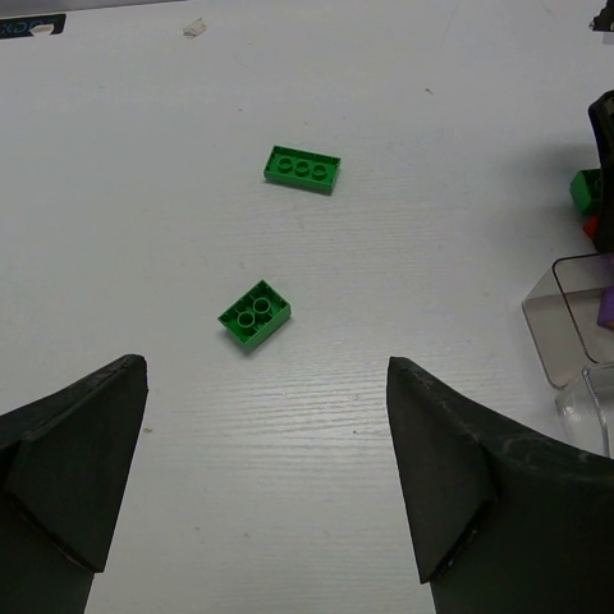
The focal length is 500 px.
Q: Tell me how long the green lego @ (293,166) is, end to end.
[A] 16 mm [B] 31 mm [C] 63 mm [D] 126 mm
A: C
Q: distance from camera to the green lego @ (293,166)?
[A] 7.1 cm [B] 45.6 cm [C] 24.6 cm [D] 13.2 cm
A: B
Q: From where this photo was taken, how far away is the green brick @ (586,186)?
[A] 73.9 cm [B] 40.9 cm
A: B
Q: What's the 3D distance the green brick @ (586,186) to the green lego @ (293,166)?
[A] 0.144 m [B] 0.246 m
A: B
